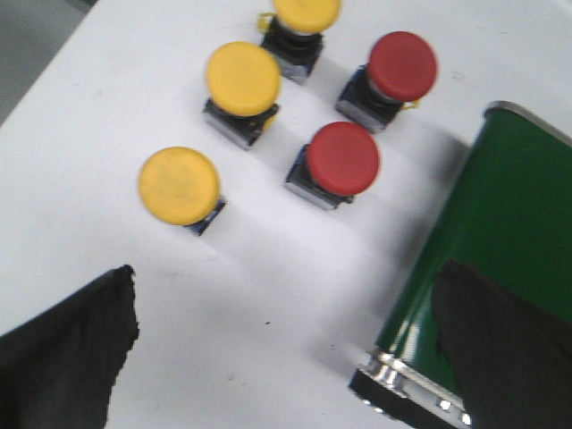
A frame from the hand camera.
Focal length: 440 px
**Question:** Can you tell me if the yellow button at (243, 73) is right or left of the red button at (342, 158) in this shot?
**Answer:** left

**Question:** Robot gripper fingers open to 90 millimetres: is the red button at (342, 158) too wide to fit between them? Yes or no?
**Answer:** no

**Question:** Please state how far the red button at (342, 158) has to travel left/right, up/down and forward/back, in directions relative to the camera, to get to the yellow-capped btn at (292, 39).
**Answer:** 25 millimetres left, 71 millimetres up, 33 millimetres forward

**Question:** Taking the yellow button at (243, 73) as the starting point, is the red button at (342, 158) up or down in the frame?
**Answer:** down

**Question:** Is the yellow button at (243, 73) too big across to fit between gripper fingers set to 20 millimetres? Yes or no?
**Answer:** yes

